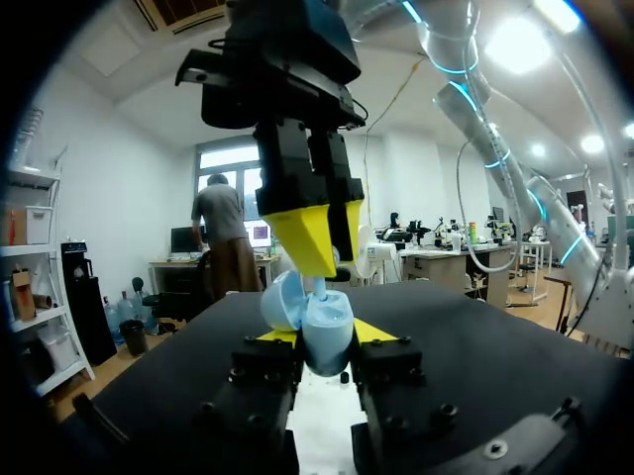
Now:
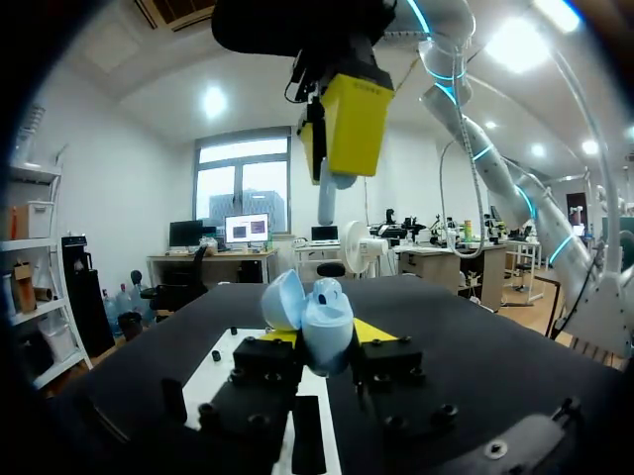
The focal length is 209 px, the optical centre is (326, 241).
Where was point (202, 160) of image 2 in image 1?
[203, 165]
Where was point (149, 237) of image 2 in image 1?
[149, 243]
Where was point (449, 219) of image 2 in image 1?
[452, 221]
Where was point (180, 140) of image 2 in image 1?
[181, 144]
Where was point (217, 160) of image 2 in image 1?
[218, 165]
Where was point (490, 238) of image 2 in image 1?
[494, 240]
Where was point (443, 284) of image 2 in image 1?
[449, 287]
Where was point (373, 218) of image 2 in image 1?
[377, 222]
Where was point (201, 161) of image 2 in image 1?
[202, 166]
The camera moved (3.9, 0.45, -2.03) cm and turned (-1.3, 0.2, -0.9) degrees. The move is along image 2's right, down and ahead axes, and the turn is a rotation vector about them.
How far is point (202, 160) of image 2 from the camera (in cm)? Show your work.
Match in image 1: (203, 165)
Lens distortion: too large to triangulate
Depth ≈ 278.3 cm
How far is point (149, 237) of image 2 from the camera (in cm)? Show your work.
Match in image 1: (149, 243)
Lens distortion: too large to triangulate
Depth ≈ 187.3 cm
